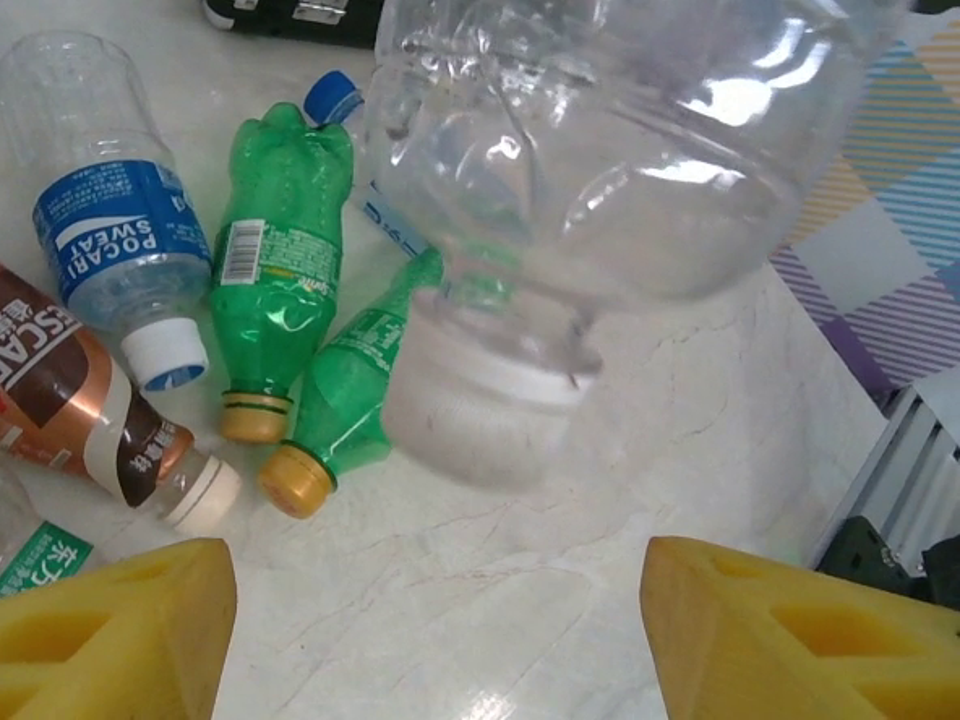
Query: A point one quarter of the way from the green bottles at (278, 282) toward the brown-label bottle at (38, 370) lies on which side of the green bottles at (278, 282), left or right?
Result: left
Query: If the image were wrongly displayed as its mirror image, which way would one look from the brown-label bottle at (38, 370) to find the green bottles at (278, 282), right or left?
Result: left
